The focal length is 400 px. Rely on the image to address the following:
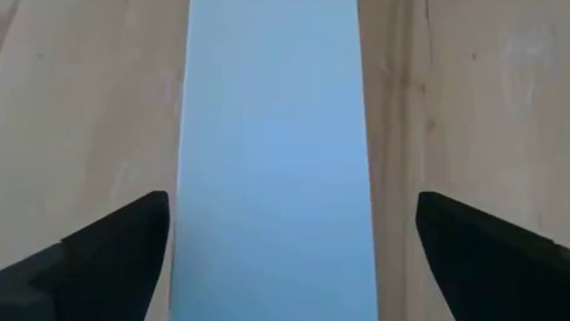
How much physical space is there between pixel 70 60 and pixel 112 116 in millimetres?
30

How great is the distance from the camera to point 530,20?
0.628 feet

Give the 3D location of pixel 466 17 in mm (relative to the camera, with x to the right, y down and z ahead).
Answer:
(83, -66, 186)

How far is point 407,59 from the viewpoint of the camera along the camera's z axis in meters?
0.176

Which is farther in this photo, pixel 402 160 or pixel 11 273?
pixel 402 160

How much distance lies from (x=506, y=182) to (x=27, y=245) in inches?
7.25

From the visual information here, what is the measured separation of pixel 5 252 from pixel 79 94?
0.205 ft

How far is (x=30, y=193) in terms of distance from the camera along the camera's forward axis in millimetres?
138

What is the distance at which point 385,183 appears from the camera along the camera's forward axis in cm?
16.0

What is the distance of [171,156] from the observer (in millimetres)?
149

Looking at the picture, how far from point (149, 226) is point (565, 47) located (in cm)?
20.2

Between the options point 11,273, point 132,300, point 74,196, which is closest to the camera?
point 11,273

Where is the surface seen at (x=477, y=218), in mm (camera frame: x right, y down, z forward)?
(42, 13, 90)

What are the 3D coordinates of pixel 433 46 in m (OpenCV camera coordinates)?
(0.066, -0.051, 0.180)

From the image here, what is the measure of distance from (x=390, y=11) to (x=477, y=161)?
76 millimetres

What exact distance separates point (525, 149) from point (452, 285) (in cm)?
10.5

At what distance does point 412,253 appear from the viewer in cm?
15.4

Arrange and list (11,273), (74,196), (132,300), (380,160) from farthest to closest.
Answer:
(380,160)
(74,196)
(132,300)
(11,273)

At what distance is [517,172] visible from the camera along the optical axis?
0.170m

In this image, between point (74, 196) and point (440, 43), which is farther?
point (440, 43)

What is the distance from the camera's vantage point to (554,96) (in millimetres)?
182

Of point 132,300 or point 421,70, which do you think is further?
point 421,70

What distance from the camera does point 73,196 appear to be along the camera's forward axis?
140 millimetres
